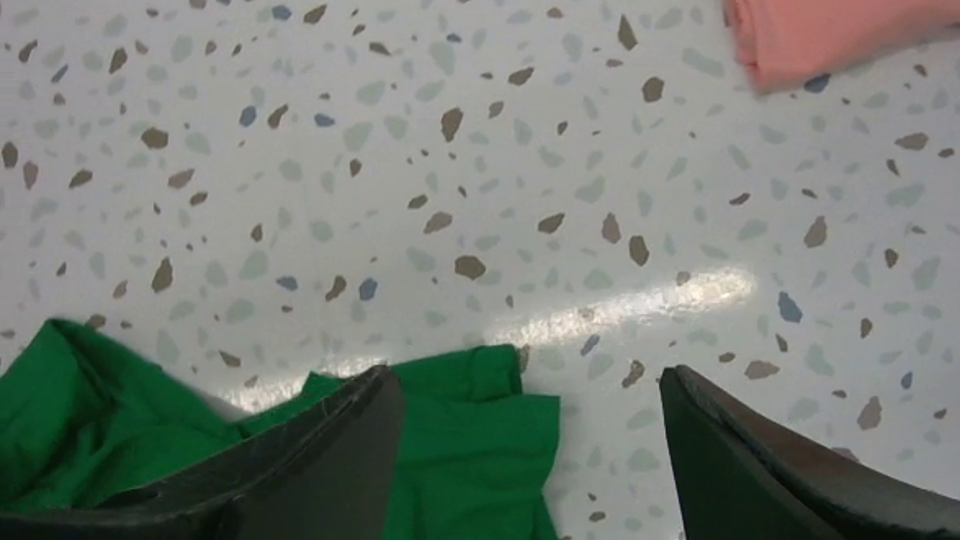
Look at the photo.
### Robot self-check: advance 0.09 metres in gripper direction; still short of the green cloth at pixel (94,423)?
Yep.

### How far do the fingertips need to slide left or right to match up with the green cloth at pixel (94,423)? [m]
0.289 metres to the left.

